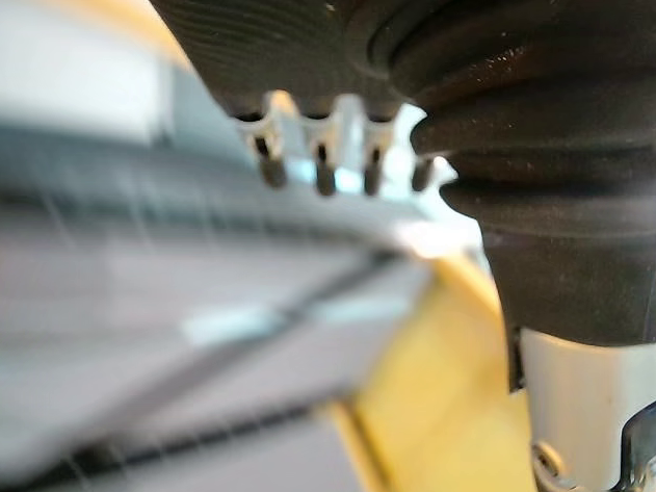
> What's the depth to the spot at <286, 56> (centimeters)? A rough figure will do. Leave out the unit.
7
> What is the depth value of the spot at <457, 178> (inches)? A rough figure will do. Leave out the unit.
3
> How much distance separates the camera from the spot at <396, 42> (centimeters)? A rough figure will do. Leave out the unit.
6
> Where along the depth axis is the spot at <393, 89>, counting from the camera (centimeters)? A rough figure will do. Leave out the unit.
7
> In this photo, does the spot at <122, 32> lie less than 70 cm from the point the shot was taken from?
yes
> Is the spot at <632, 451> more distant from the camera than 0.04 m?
yes
